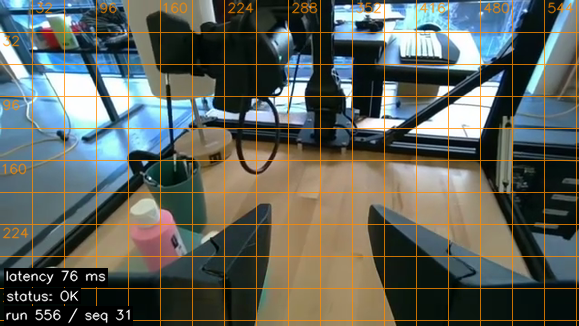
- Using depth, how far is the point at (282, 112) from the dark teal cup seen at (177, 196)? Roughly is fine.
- 0.5 m
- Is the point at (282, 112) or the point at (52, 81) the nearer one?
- The point at (282, 112)
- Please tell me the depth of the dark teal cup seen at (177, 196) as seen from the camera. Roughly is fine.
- 0.4 m
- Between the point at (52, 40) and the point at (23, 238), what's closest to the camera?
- The point at (23, 238)
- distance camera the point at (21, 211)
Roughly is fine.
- 1.9 m
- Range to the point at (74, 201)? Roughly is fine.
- 1.9 m
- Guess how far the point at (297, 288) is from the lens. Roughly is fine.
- 0.4 m
